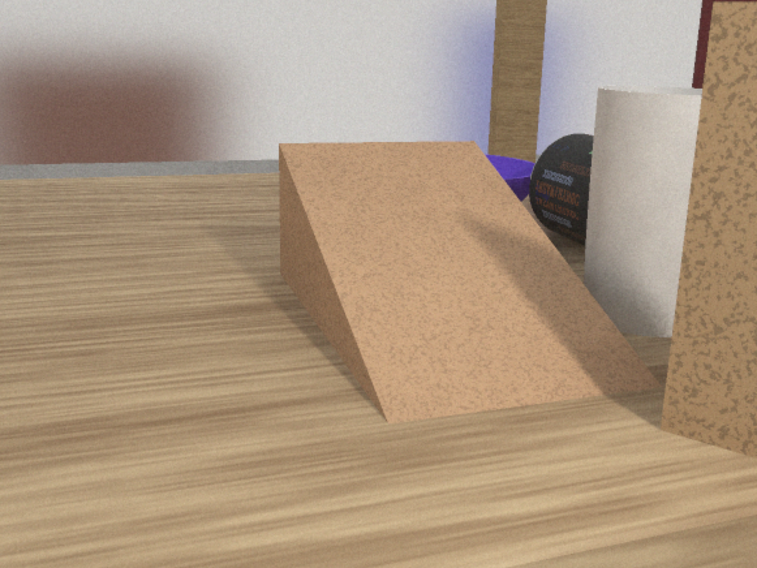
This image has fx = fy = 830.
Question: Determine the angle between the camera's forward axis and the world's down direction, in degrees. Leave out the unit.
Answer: 73

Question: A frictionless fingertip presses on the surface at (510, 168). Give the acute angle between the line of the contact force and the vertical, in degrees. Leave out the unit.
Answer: 64

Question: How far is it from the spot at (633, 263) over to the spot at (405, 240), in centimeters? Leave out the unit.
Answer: 11

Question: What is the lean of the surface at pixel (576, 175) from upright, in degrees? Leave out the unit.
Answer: 27

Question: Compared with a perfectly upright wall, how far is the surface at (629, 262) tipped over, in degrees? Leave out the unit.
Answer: 2

